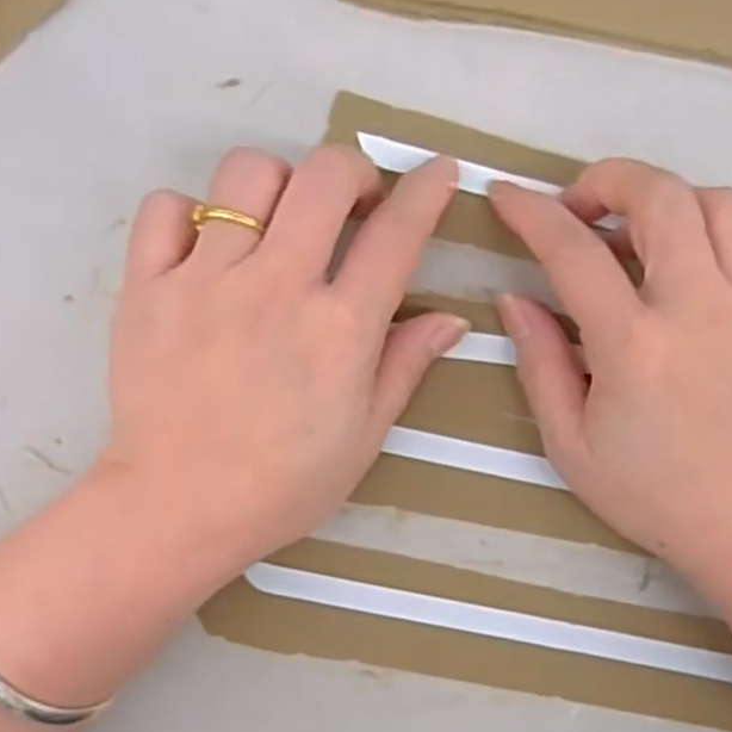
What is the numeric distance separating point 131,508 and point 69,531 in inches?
0.73

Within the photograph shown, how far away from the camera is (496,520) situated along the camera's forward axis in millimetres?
312

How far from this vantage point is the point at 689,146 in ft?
1.047

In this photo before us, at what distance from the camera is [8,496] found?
29.2 cm

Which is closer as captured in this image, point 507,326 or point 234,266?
point 234,266

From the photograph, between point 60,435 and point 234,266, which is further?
point 60,435

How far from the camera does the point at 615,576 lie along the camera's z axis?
12.23 inches

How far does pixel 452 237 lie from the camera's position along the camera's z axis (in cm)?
31.4

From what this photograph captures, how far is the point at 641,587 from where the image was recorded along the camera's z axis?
1.023 feet

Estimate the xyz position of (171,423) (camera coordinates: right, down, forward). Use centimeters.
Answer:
(-5.4, 1.7, 24.6)

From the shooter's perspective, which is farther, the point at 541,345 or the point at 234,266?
the point at 541,345

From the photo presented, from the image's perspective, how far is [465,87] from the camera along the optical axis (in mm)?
314

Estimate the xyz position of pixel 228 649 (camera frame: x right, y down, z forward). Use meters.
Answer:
(-0.047, 0.097, 0.293)

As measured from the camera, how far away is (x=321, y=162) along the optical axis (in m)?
0.260

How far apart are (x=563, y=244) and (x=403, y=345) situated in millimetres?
59

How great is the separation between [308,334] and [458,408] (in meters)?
0.079

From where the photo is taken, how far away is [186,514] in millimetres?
240

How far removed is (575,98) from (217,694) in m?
0.239

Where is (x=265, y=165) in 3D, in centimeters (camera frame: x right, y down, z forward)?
(-2.8, -5.6, 26.1)

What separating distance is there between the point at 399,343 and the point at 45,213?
0.123 m

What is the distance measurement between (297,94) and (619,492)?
17.0 centimetres
